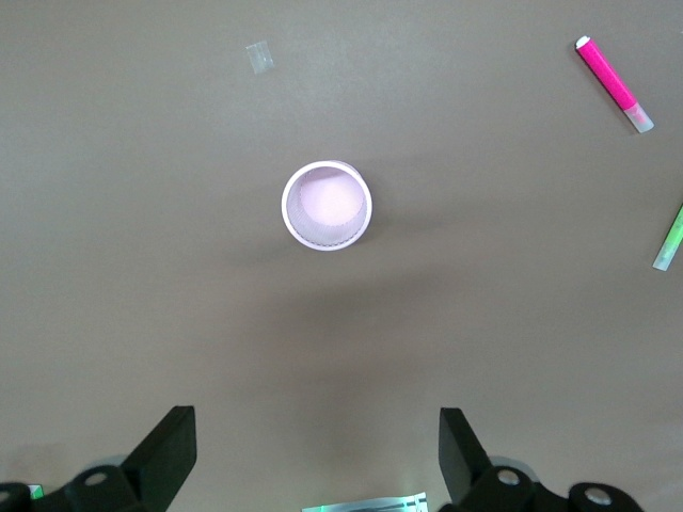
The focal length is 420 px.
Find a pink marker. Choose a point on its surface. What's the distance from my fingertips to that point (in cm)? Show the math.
Where the fingertips would meet: pixel (318, 417), depth ≈ 16.4 cm
Pink marker: pixel (587, 47), depth ≈ 44.5 cm
Forward = object depth - fingertip depth = 44.5 - 16.4 = 28.1 cm
Right of the fingertips ≈ 27.4 cm
Down from the fingertips ≈ -29.4 cm
Straight-line distance = √(forward² + right² + down²) = √(28.1² + 27.4² + (-29.4)²) = 49.0 cm
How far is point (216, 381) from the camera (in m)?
0.572
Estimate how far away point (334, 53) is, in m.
0.457
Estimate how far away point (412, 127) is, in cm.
47.8
